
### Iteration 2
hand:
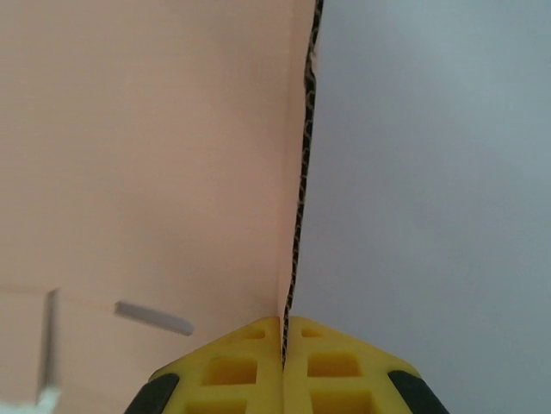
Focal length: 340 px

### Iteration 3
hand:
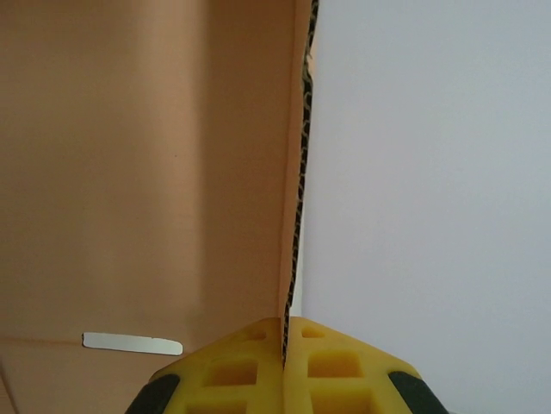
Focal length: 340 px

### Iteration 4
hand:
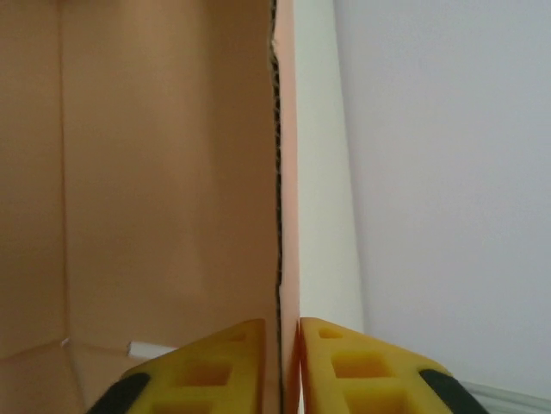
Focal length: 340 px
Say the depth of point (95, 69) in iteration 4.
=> 136 mm
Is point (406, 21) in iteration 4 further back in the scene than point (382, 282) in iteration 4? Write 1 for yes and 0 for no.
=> 0
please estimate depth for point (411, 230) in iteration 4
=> 537 mm
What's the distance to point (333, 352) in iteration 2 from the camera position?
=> 71 mm
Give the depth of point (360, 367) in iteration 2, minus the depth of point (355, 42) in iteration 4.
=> -415 mm
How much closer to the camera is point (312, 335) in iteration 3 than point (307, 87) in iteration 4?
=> 310 mm
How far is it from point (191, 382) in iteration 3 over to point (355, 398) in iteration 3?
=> 29 mm
